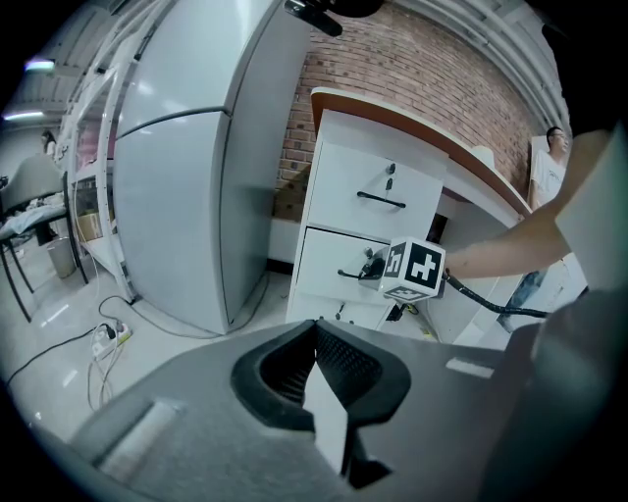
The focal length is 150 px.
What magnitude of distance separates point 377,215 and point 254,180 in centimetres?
42.6

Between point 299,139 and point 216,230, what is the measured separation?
71.7 centimetres

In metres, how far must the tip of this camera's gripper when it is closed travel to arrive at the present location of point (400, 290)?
0.13

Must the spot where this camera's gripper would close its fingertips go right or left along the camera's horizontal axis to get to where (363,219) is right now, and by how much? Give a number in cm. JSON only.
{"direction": "right", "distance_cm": 10.1}

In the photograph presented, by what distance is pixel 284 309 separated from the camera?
0.68 meters

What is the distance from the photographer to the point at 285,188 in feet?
2.69

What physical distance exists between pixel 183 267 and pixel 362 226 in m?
0.48

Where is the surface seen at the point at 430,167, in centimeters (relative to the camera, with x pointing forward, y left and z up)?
(27.6, -27.5, 19.4)

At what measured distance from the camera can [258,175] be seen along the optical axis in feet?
1.65

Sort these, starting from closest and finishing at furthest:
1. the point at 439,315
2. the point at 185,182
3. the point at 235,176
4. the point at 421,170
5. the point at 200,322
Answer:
the point at 185,182, the point at 421,170, the point at 235,176, the point at 200,322, the point at 439,315

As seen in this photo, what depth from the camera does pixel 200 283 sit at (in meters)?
0.35

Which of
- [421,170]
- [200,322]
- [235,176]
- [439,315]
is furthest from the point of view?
[439,315]

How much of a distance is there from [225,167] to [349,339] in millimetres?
397

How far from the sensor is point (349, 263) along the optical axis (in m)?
0.36

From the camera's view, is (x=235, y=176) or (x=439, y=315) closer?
(x=235, y=176)

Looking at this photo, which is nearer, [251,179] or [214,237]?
[214,237]

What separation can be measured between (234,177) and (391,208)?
1.315ft

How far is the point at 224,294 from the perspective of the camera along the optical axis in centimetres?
40.7

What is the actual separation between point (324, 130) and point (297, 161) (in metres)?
0.57

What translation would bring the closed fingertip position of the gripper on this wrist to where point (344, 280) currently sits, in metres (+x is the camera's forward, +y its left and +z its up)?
(0.268, -0.070, -0.032)

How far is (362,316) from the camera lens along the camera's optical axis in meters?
0.44

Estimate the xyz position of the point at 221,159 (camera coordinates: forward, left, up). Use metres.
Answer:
(0.261, 0.202, 0.192)

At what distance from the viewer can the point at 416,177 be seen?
0.28m

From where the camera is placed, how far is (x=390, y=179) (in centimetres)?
26.2

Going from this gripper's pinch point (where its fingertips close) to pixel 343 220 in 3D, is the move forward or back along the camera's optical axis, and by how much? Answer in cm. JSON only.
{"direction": "forward", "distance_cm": 21.6}

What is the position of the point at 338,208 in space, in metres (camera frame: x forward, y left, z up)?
(0.318, -0.050, 0.088)
